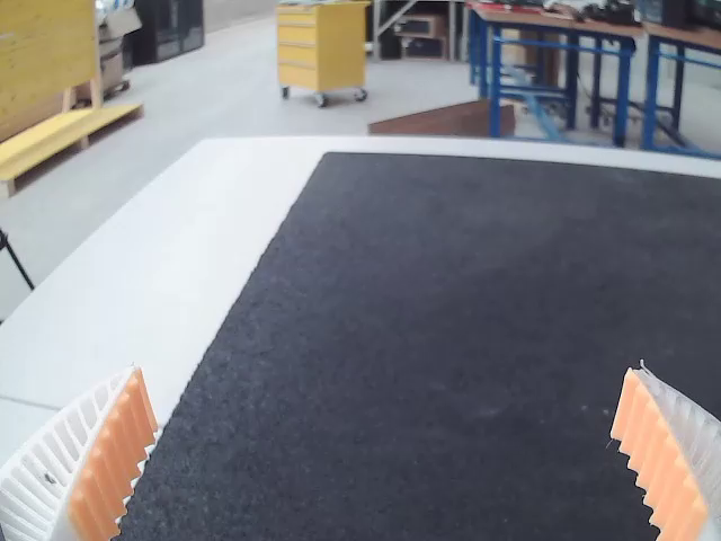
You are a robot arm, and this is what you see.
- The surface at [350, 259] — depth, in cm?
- Approximately 62.5 centimeters.
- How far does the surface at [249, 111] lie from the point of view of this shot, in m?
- Roughly 4.211 meters.
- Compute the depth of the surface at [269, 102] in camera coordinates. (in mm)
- The camera is 4421 millimeters from the surface at [269, 102].
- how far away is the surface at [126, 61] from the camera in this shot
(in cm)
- About 612.6 centimeters from the camera.
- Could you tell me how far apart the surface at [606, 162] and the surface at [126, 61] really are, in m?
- That's roughly 6.595 meters.
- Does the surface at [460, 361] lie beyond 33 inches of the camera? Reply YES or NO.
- NO
